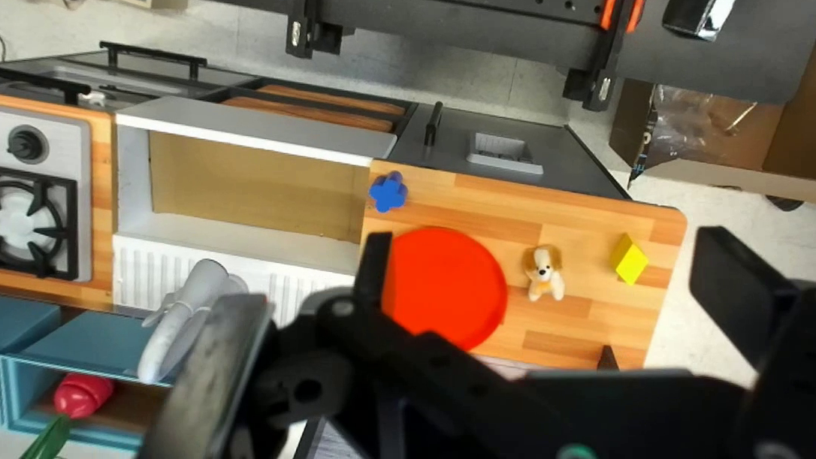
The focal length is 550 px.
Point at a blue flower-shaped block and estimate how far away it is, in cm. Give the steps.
Position in the image: (388, 192)
Endpoints: (371, 199), (406, 185)
Size in the image = √((406 − 371)² + (199 − 185)²) = 38 px
True size ≈ 4.4 cm
Distance from the camera = focal length × true size / size in the image = 550 × 4.4 / 38 = 63.7 cm
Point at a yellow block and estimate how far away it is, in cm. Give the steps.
Position in the image: (629, 261)
Endpoints: (617, 275), (638, 244)
Size in the image = √((638 − 617)² + (275 − 244)²) = 37 px
True size ≈ 4.4 cm
Distance from the camera = focal length × true size / size in the image = 550 × 4.4 / 37 = 65.4 cm
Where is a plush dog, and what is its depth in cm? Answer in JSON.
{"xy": [544, 271], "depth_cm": 66.9}
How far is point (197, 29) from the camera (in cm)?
126.5
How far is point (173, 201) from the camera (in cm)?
81.5
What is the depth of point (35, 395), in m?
0.682
